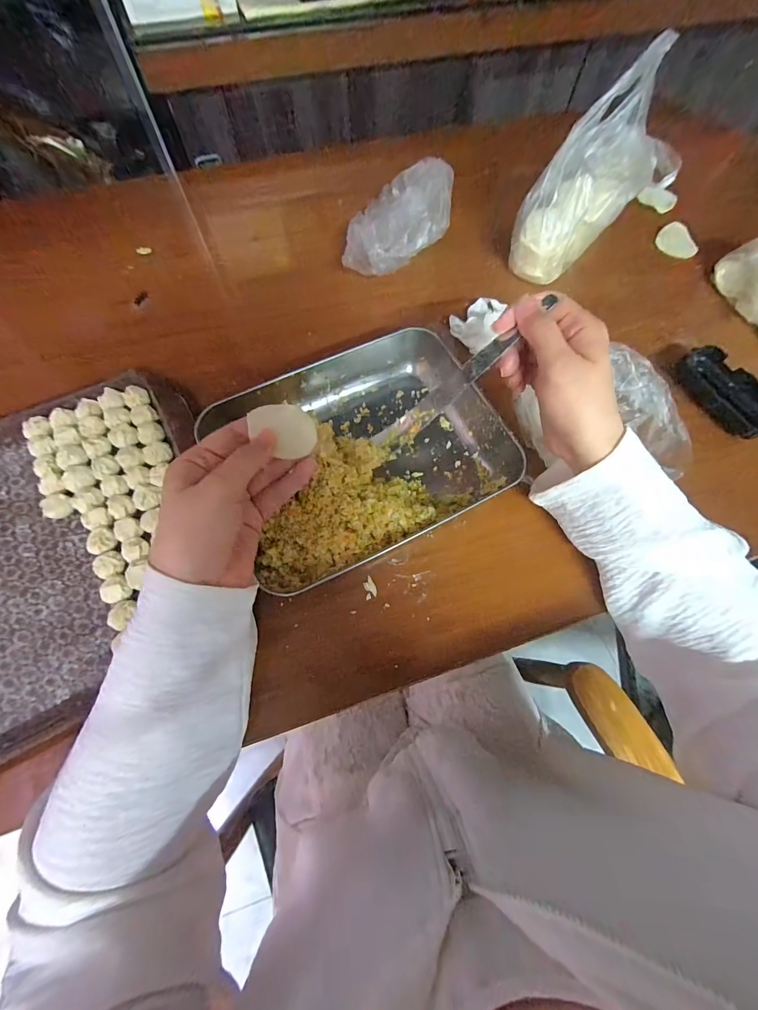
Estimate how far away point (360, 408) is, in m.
0.33
